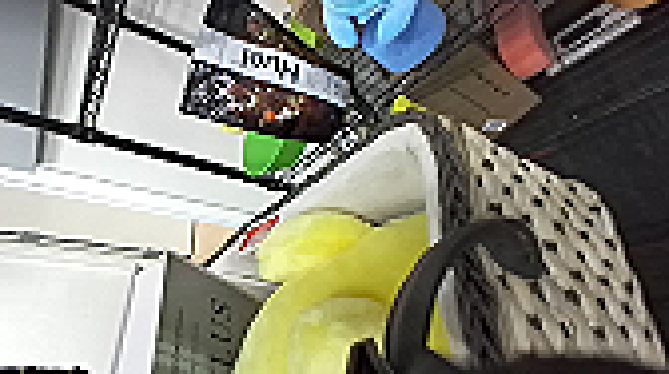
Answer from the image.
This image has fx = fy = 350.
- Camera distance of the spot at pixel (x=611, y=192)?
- 69.2 cm
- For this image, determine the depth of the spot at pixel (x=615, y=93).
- 72.5 cm
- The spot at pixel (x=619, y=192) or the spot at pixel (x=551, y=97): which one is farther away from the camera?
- The spot at pixel (x=551, y=97)
